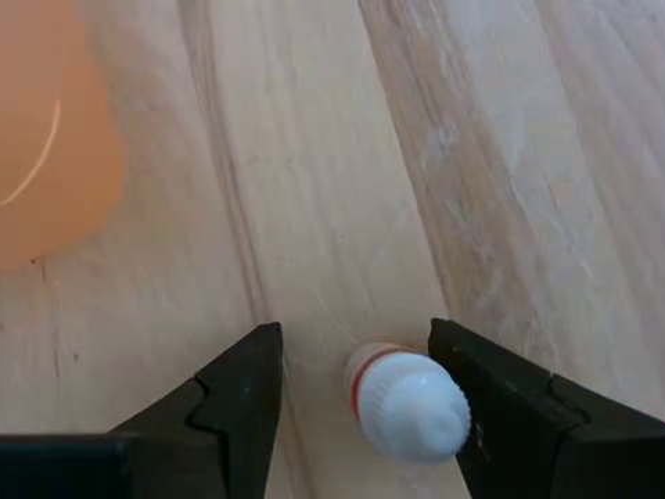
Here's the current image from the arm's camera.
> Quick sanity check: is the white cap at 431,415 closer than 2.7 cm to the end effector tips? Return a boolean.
false
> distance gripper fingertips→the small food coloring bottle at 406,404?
around 1.6 in
